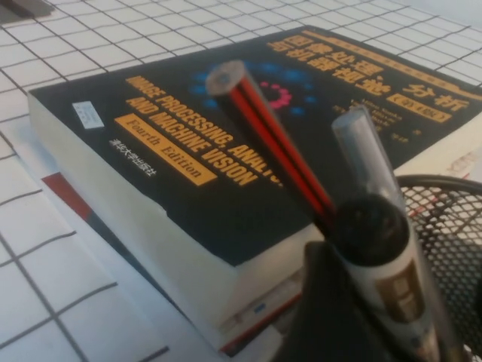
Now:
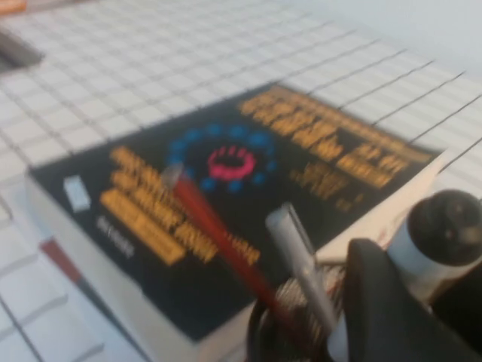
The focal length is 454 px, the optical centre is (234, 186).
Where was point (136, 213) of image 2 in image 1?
[157, 137]
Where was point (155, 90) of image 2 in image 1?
[174, 39]
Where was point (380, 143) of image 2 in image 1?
[434, 83]
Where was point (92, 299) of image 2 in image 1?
[103, 238]
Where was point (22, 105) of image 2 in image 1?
[30, 47]
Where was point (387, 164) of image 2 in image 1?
[445, 103]
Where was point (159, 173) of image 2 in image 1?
[181, 104]
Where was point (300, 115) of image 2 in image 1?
[339, 54]
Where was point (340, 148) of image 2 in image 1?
[387, 86]
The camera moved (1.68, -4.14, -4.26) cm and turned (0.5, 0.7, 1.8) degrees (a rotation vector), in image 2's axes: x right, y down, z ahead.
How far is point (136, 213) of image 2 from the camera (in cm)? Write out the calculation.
Match in image 1: (157, 137)
Lens distortion: small
Corrected for the turn = (157, 137) rotated by (-0.5, -0.7, -1.8) degrees = (150, 143)
Parallax in y = 143 − 213 = -70 px
Pixels from centre = 143 − 186 = -43 px
Depth = (focal length × move down − pixels from centre × move ahead) ÷ parallax = (454 × (-4.14) − (-43) × (-4.26)) ÷ (-70) = (-1879.56 − 183.18) ÷ (-70) = -2062.74 ÷ (-70) = 29.5 cm
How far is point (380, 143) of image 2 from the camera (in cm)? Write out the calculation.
Match in image 1: (434, 83)
Lens distortion: small
Corrected for the turn = (434, 83) rotated by (-0.5, -0.7, -1.8) degrees = (424, 82)
Parallax in y = 82 − 143 = -61 px
Pixels from centre = 82 − 186 = -104 px
Depth = (focal length × move down − pixels from centre × move ahead) ÷ parallax = (454 × (-4.14) − (-104) × (-4.26)) ÷ (-61) = (-1879.56 − 443.04) ÷ (-61) = -2322.6 ÷ (-61) = 38.1 cm
